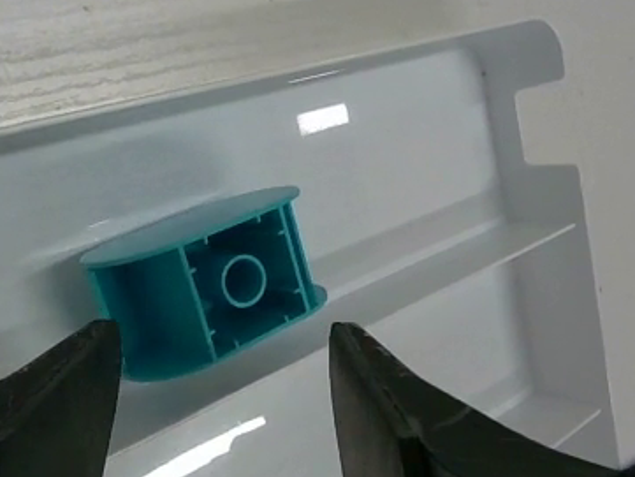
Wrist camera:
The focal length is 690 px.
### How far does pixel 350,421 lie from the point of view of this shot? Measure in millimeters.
124 mm

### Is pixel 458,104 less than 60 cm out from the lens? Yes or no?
yes

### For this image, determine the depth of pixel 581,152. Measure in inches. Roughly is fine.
13 in

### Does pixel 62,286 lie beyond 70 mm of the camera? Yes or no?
yes

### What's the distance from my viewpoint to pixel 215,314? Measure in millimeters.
168 mm

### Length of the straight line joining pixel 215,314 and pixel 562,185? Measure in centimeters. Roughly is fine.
16 cm

